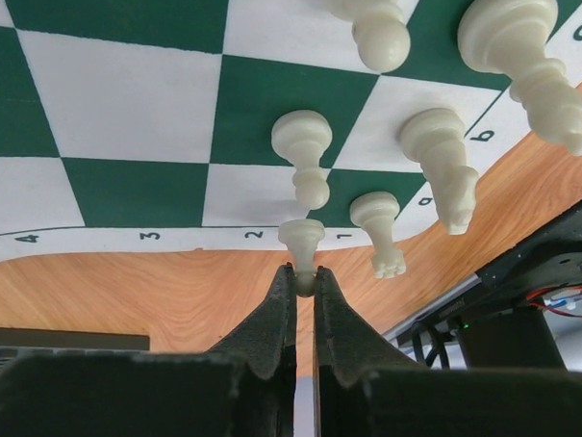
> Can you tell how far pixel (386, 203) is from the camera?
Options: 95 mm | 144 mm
144 mm
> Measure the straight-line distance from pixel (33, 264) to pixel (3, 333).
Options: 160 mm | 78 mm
78 mm
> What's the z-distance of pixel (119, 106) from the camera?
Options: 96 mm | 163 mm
96 mm
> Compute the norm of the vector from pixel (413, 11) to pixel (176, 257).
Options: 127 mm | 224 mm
127 mm
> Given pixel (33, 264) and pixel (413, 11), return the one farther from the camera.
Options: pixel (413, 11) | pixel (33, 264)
pixel (33, 264)
